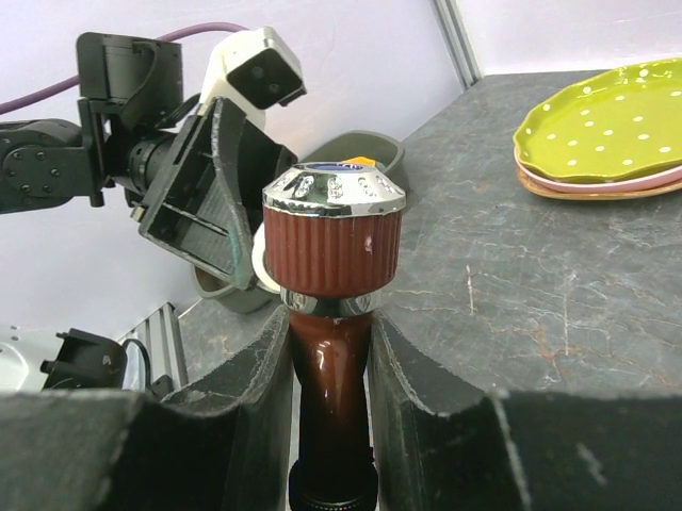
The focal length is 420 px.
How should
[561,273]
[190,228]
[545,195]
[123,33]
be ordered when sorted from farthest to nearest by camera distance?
[123,33]
[545,195]
[561,273]
[190,228]

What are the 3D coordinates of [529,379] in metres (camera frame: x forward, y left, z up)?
(0.307, -0.141, -0.091)

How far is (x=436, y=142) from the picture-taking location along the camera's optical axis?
2.200ft

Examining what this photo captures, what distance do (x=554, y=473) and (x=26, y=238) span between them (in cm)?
76.8

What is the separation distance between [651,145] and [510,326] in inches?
8.35

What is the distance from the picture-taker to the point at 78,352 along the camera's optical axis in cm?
40.1

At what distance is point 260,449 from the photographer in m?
0.068

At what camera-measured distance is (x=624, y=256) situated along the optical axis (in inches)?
13.47

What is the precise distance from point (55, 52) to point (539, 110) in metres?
0.637

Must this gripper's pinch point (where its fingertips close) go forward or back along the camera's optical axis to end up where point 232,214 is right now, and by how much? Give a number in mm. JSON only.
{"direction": "forward", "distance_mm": 91}

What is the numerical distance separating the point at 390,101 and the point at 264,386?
0.792 m

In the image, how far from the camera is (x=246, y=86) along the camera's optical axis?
286mm

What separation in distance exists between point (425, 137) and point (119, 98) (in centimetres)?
51.6

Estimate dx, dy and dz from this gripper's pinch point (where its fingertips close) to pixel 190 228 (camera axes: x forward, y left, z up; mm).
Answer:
(106, 89, 38)

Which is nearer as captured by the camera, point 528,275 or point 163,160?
point 163,160

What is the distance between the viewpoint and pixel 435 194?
55.9cm

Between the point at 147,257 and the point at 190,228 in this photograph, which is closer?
the point at 190,228

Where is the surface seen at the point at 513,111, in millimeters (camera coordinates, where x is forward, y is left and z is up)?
(618, -260, 217)

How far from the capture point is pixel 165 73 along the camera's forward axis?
305mm

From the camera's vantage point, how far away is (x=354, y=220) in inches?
3.80

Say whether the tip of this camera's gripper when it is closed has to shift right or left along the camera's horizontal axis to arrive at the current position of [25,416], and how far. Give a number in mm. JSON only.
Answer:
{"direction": "left", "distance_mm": 23}

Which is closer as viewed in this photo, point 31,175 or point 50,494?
point 50,494

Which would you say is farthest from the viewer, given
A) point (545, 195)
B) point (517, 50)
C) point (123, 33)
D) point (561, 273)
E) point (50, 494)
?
point (517, 50)

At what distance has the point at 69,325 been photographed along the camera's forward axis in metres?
0.689

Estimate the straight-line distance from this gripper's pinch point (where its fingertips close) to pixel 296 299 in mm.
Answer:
40

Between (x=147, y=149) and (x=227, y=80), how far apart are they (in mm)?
79

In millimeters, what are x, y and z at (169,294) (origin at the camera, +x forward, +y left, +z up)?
(741, 301, -68)
